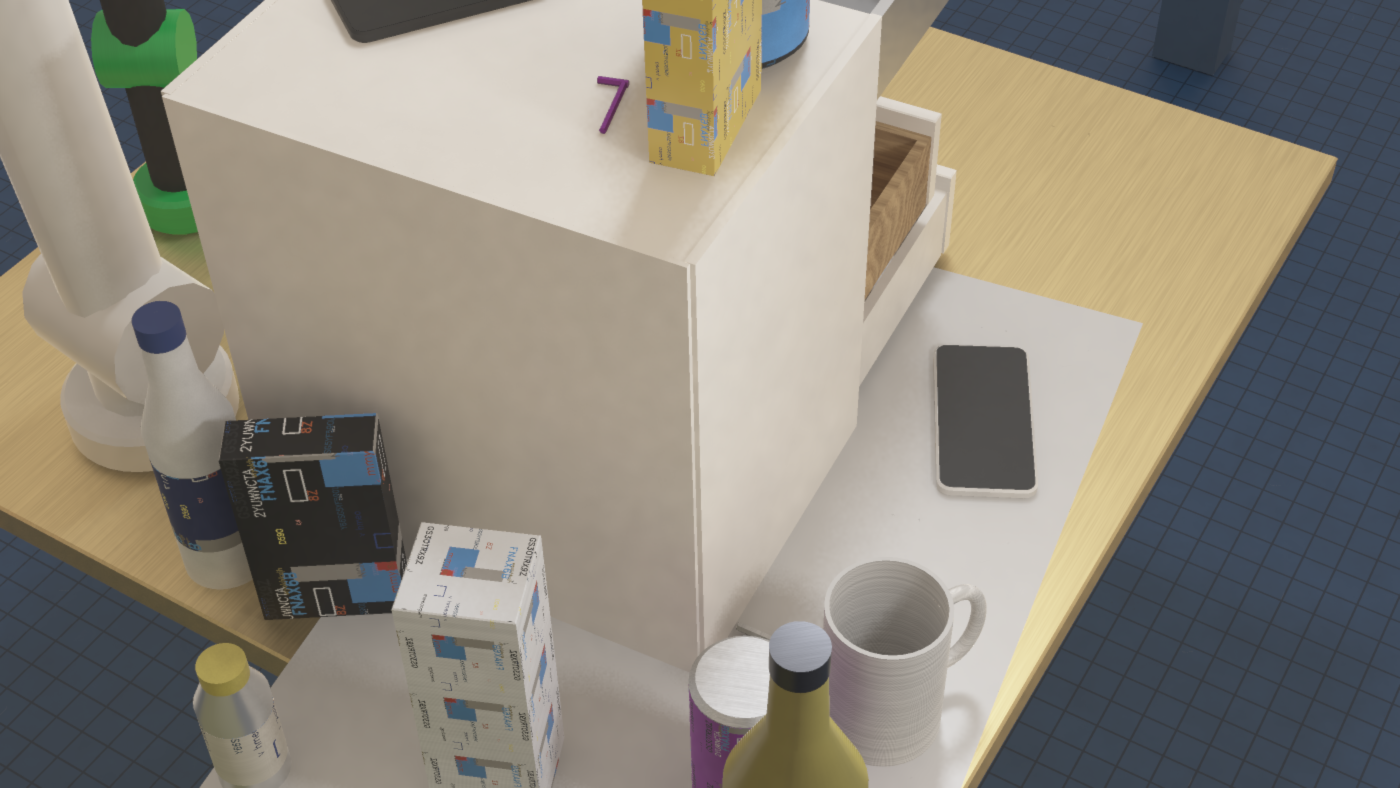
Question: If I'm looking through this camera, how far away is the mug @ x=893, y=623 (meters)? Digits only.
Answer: 1.2

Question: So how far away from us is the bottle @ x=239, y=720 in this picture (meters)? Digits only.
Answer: 1.2

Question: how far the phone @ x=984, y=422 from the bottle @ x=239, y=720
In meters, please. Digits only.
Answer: 0.6

